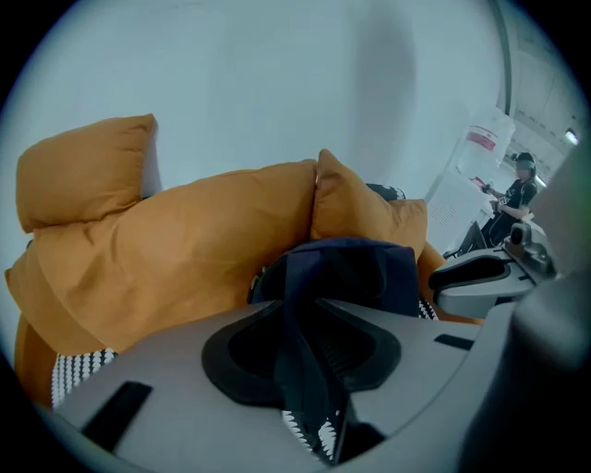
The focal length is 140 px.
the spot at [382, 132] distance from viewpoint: 341 mm
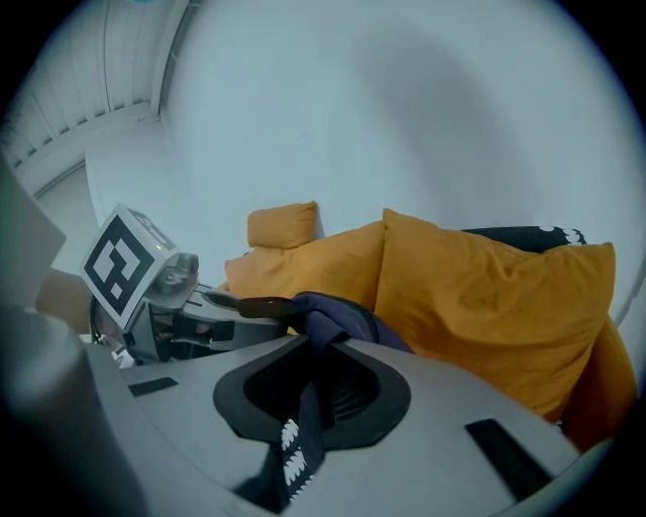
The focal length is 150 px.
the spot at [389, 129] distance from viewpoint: 301 mm
